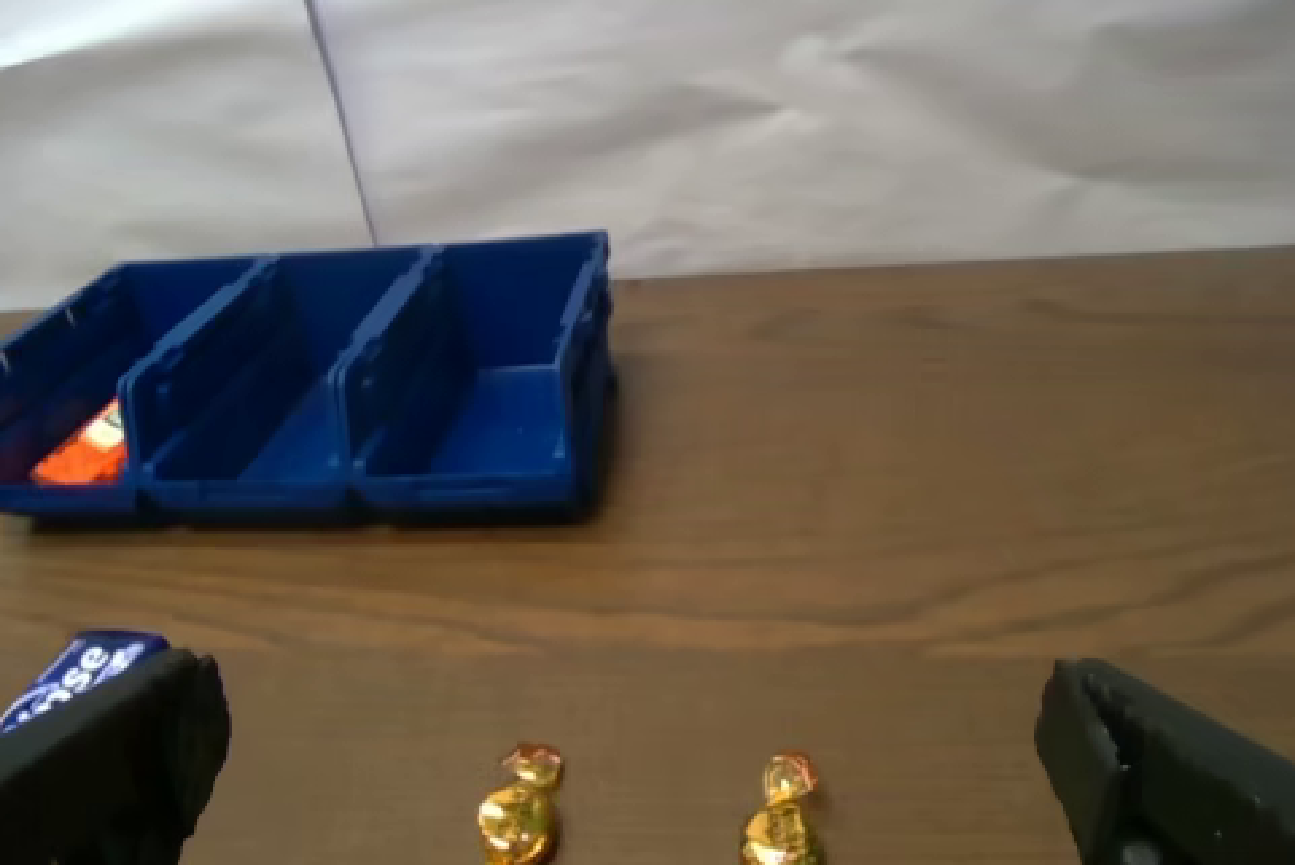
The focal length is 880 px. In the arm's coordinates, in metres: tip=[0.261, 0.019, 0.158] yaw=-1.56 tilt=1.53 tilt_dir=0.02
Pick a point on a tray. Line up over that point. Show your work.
Tray: pixel (284, 383)
Where the gripper would land: below the image
Error right in the image ≈ -0.225 m
Error up in the image ≈ 0.353 m
Image right, in the arm's axes = (cos(yaw), sin(yaw)) = (cos(-1.56), sin(-1.56)) = (0.011, -1.000)
Image up, in the arm's axes = (-sin(yaw), cos(yaw)) = (1.000, 0.011)
Move = error right · image right + error up · image up = -0.225 · (0.011, -1.000) + 0.353 · (1.000, 0.011) = (0.351, 0.229) m
Target = tip + move = (0.261, 0.019) + (0.351, 0.229) = (0.612, 0.248) m
Length of the move = √(0.351² + 0.229²) = 0.419 m
Lined up to begin with (within 0.02 m)? 0.419 ≥ 0.02, so no
